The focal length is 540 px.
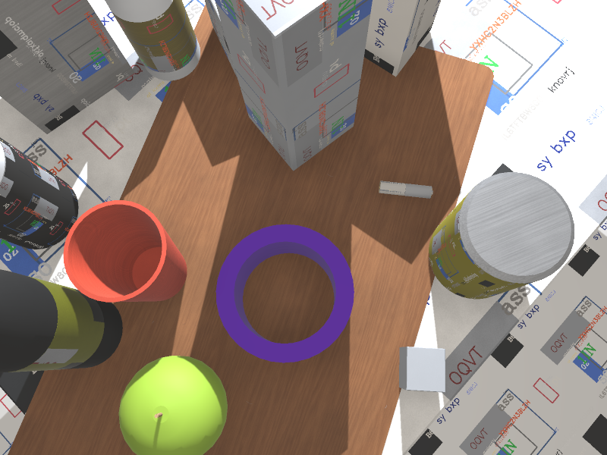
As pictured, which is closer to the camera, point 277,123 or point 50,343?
point 50,343

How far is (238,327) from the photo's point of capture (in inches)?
15.76

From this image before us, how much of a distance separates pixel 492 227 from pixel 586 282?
111.2 centimetres

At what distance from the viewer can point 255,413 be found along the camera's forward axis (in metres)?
0.432

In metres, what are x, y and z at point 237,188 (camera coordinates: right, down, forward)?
(-0.057, -0.034, 0.475)

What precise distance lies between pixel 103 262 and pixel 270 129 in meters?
0.166

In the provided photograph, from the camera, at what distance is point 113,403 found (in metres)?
0.437

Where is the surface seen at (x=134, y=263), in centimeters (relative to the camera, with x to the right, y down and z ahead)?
(-14.2, 3.0, 45.8)

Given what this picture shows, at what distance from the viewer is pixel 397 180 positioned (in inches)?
18.62

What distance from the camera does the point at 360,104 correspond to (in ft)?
1.608

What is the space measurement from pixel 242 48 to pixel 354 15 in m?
0.076

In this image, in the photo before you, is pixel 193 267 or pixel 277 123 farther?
pixel 193 267

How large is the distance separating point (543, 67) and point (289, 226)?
281mm

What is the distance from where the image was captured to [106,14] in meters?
0.520

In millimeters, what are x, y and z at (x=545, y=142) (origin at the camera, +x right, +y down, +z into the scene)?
(212, -75, 478)

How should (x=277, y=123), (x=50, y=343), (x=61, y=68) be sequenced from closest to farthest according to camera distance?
1. (x=50, y=343)
2. (x=277, y=123)
3. (x=61, y=68)

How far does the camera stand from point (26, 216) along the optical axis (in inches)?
15.82

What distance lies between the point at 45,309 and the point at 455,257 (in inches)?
10.46

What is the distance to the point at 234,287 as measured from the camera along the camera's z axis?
40.7 centimetres

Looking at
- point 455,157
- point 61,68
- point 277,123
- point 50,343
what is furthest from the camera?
point 455,157

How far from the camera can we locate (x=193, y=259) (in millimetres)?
462

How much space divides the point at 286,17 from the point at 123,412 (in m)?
0.281

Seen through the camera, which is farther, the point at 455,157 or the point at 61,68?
the point at 455,157
